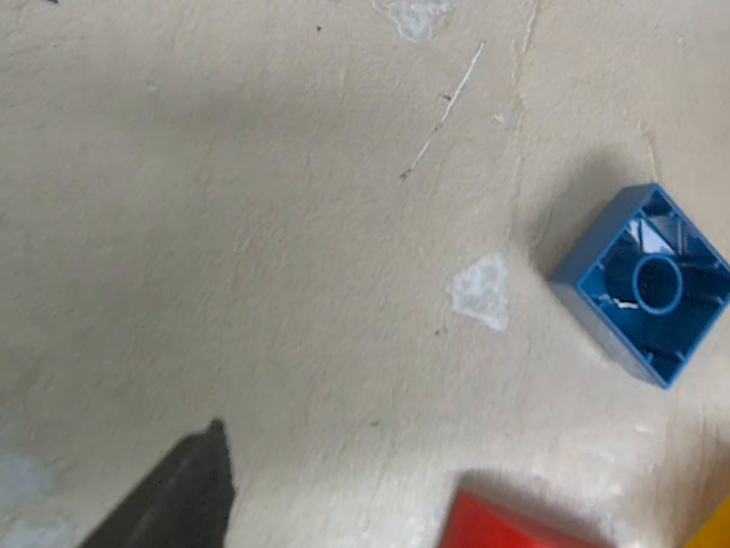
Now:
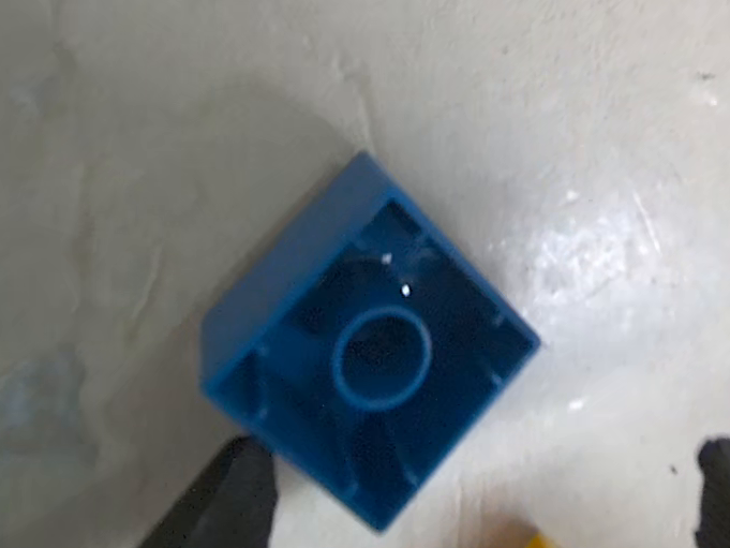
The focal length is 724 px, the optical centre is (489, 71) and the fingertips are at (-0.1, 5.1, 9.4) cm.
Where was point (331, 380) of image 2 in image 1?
[632, 291]
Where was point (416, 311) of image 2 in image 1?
[674, 260]
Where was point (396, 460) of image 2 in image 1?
[667, 346]
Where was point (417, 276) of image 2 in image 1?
[676, 241]
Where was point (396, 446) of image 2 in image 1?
[665, 341]
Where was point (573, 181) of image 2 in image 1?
out of view
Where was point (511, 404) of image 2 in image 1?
out of view
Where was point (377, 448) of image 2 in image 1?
[655, 341]
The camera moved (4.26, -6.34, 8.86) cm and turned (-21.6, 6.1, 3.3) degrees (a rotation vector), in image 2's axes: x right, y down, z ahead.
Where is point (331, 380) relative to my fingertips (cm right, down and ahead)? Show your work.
Same point in image 1: (632, 291)
Lens distortion: small
With the camera's turn undone = (632, 291) rotated by (21.6, -6.1, -3.3) degrees = (553, 4)
Parallax in y = 4 - 380 = -376 px
Pixels from centre = 4 - 71 = -67 px
Depth = (focal length * move down - pixels from centre * move ahead) / parallax = (724 * (-6.34) - (-67) * 8.86) / (-376) = (-4590.16 - (-593.62)) / (-376) = -3996.54 / (-376) = 10.6 cm
Right of the camera ≈ -2.3 cm
Down from the camera ≈ 4.2 cm
From the fingertips = (right, down, depth) - fingertips = (-2.3, 4.2, 10.6) - (-0.1, 5.1, 9.4) = (-2.2, -0.9, 1.2) cm
Would closing now pinch that exact spot? maybe
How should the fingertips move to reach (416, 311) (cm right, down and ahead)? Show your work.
Same point in image 1: (674, 260)
Lens distortion: small
With the camera's turn undone = (674, 260) rotated by (21.6, -6.1, -3.3) degrees = (592, -27)
Parallax in y = -27 - 311 = -338 px
Pixels from centre = -27 - 71 = -98 px
Depth = (focal length * move down - pixels from centre * move ahead) / parallax = (724 * (-6.34) - (-98) * 8.86) / (-338) = (-4590.16 - (-868.28)) / (-338) = -3721.88 / (-338) = 11.0 cm
Right of the camera ≈ -1.1 cm
Down from the camera ≈ 3.4 cm
From the fingertips = (right, down, depth) - fingertips = (-1.1, 3.4, 11.0) - (-0.1, 5.1, 9.4) = (-1.0, -1.7, 1.6) cm
Would closing now pinch that exact spot? no
